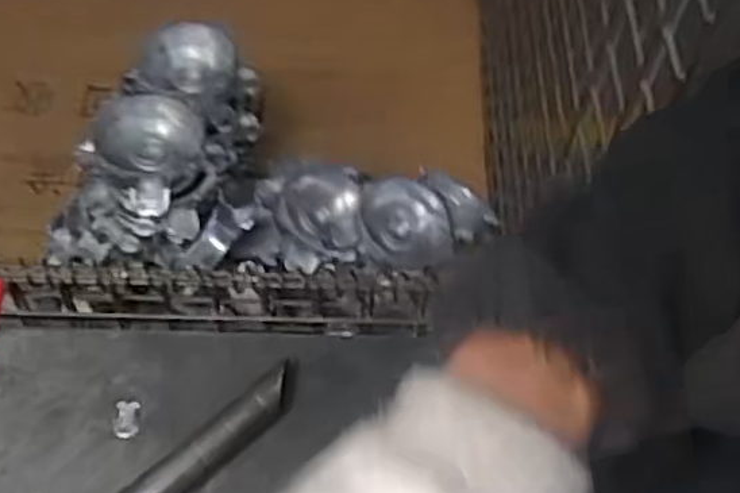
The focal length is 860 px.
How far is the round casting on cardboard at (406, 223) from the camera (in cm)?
111.9
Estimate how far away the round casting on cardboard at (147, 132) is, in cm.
99.1
